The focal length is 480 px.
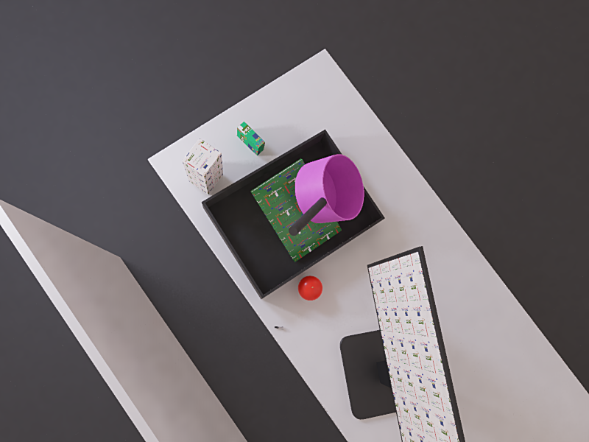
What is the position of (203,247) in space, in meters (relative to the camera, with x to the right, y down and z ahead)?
(-0.418, 0.123, 2.200)

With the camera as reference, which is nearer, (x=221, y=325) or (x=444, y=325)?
(x=444, y=325)

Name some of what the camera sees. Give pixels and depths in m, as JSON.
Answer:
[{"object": "book", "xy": [288, 211], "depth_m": 1.286}, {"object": "pot", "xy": [336, 189], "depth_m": 1.340}, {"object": "box", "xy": [203, 166], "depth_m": 1.159}]

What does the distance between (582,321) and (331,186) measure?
1774mm

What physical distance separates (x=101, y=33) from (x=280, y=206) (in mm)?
1641

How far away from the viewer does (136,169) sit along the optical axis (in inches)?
87.78

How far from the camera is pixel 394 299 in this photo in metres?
1.05

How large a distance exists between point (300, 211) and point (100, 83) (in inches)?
59.17

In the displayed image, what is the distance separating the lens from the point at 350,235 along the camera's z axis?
4.495 feet

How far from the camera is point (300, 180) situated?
1.22 m

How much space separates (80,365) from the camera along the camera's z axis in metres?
2.04

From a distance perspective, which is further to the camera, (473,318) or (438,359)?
(473,318)

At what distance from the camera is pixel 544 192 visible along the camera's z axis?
2467mm

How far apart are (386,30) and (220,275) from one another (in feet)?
5.06

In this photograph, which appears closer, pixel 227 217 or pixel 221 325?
pixel 227 217

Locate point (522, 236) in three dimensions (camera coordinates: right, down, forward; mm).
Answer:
(1145, 80, 2406)

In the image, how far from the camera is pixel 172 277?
2159 millimetres

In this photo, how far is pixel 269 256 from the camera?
1.33 m
